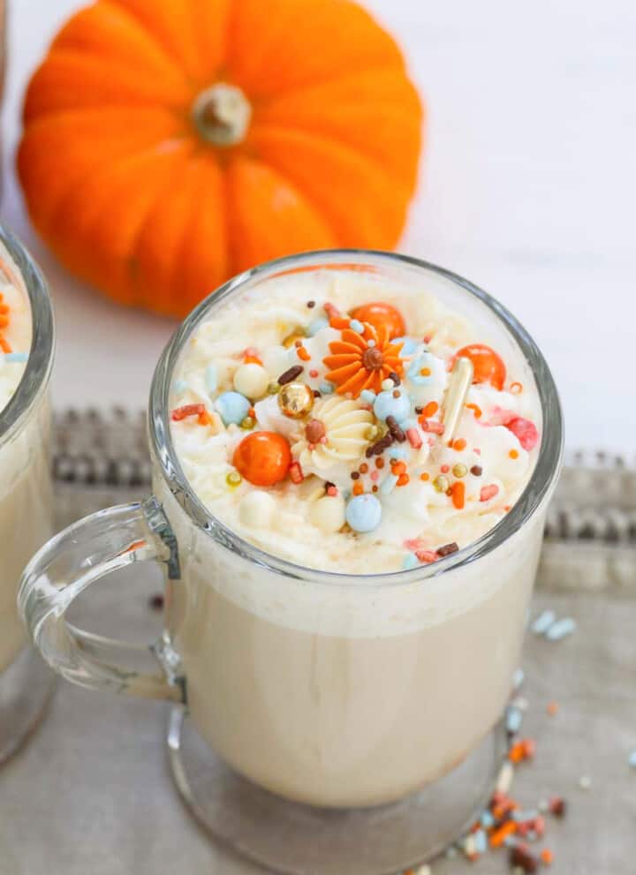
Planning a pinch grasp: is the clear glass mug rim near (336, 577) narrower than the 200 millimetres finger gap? Yes.
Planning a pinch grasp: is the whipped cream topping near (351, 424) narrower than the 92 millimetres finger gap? Yes.
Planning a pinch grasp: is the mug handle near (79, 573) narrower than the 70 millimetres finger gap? Yes.
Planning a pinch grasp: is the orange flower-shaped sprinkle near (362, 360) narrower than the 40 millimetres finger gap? Yes.
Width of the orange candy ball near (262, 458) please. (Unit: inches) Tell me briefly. To fit around the orange candy ball near (262, 458), the fingers should spread 0.4 inches.
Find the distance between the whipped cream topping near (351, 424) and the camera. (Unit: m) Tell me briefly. Measured from the camera, the whipped cream topping near (351, 424) is 0.396 metres away.
